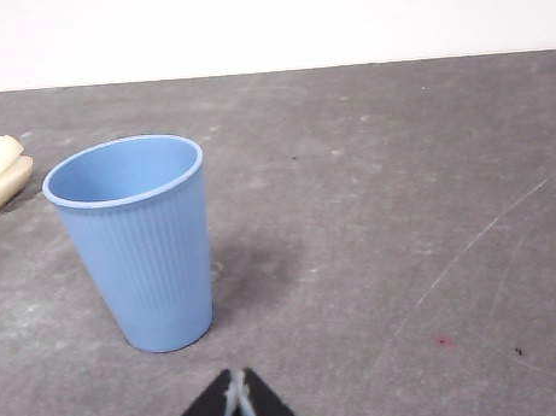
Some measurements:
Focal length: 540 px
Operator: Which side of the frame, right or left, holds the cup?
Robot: left
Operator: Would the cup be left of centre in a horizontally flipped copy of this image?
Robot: no
